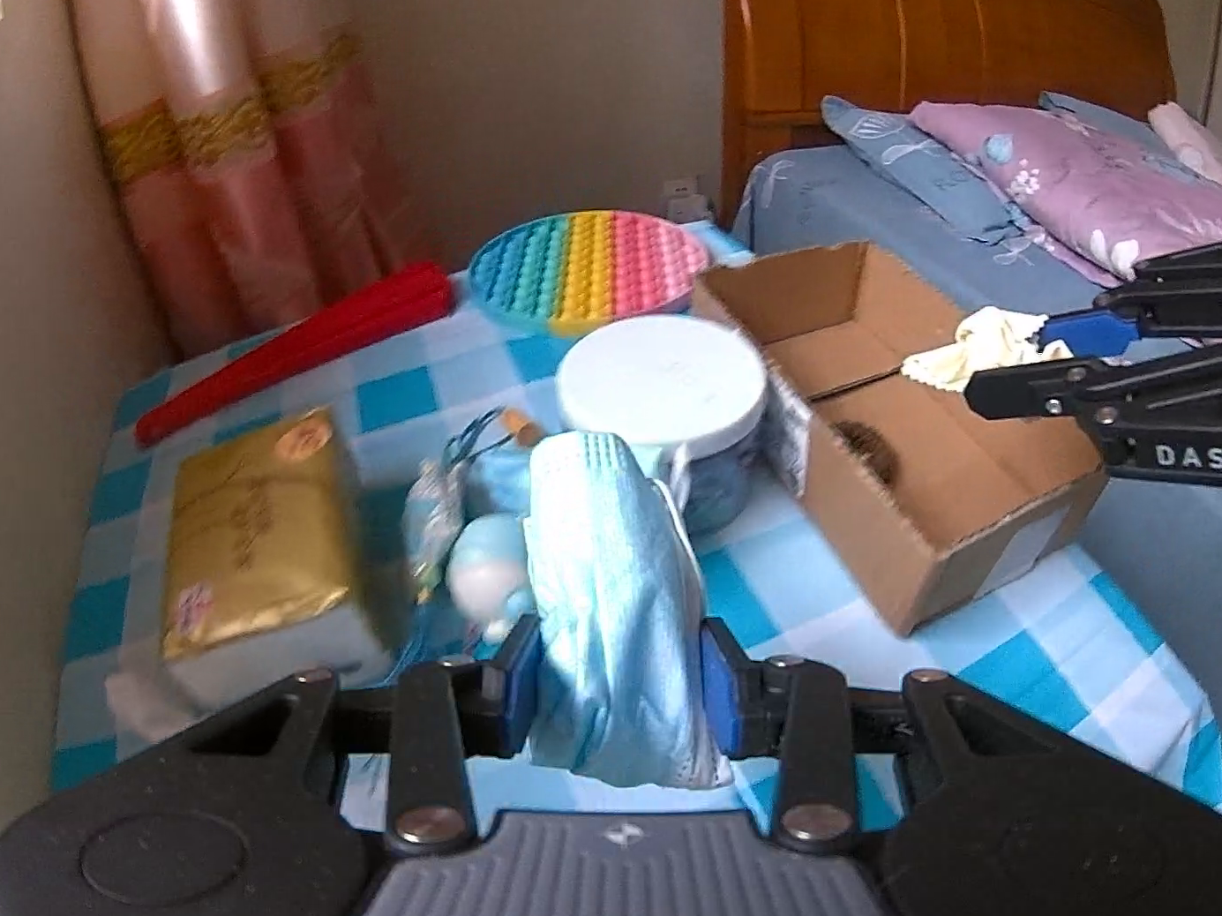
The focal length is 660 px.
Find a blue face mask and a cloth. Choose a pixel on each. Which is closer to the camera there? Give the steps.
Blue face mask: pixel (613, 569), depth: about 14.1 cm
Cloth: pixel (991, 338), depth: about 20.0 cm
Depths: 14.1 < 20.0
Closer to the camera: blue face mask
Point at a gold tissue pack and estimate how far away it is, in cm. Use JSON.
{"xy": [260, 566], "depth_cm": 24.4}
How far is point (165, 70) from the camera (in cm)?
37.7
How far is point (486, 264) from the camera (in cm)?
52.7
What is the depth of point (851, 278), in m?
0.420
